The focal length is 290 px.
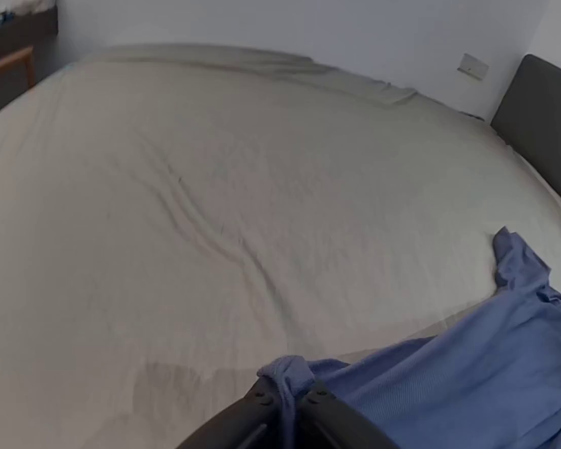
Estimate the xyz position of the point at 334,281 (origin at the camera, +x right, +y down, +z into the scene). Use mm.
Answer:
(59, 62, 308)

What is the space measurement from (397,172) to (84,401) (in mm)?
587

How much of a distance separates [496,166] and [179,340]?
1.027 metres

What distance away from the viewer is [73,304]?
0.748 feet

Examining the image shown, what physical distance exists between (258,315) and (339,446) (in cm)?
20.5

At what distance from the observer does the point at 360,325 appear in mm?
273

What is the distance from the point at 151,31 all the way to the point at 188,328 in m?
1.327

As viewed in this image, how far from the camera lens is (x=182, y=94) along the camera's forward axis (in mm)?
628

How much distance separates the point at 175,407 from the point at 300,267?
19.1 centimetres

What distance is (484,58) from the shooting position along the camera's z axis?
1.072m

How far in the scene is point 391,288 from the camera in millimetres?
316

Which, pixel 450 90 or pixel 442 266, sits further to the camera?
pixel 450 90

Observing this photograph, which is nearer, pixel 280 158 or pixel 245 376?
pixel 245 376

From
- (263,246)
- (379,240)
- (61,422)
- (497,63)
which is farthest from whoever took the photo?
(497,63)

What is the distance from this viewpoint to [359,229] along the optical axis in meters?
0.382

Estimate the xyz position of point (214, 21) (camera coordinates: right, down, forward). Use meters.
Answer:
(-0.281, -0.868, 1.023)

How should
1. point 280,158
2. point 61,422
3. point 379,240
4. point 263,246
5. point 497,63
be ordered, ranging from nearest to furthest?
point 61,422 → point 263,246 → point 379,240 → point 280,158 → point 497,63

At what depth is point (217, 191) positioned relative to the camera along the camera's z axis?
383 mm

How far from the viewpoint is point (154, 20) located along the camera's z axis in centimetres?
98.9

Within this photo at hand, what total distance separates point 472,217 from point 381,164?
0.690ft

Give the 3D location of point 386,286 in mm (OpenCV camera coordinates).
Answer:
(124, 70, 318)

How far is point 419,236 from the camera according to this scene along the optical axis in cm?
40.0

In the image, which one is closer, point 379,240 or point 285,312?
point 285,312
